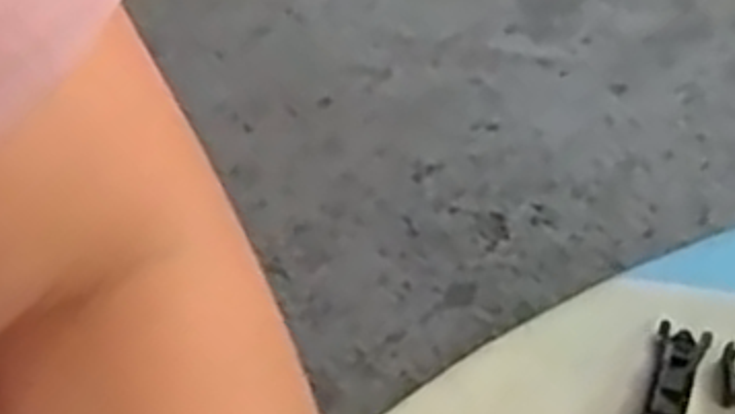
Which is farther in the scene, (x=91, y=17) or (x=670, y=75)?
(x=670, y=75)

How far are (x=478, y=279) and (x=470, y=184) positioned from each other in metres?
0.130

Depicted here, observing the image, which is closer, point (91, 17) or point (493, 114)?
point (91, 17)

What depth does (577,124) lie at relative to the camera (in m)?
1.735

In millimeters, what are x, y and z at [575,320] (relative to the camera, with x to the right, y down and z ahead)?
(82, 45, 538)

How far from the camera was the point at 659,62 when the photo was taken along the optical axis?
5.978 ft

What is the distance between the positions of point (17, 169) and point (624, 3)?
66.11 inches

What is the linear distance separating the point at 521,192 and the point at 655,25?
37.4cm

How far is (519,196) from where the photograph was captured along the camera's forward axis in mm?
1645

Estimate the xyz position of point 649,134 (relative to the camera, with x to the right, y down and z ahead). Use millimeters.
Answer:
(358, -91, 1712)

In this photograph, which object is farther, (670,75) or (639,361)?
(670,75)

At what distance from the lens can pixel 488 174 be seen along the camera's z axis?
1.681 m

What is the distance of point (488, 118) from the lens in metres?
1.738

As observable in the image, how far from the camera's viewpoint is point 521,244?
1610 millimetres

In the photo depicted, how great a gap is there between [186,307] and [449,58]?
153.2 cm

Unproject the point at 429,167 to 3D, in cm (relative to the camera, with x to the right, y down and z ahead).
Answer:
(7.6, -4.8, 167.8)

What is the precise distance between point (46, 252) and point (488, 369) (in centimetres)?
26.6

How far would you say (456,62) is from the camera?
181.3cm

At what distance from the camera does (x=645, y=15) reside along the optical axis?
186.9cm

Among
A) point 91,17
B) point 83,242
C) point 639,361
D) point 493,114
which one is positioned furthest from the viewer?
point 493,114

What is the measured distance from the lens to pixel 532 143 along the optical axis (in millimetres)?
1714

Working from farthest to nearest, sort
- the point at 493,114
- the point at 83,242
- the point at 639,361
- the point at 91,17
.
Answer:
the point at 493,114 → the point at 639,361 → the point at 83,242 → the point at 91,17

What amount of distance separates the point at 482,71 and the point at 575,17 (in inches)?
6.83
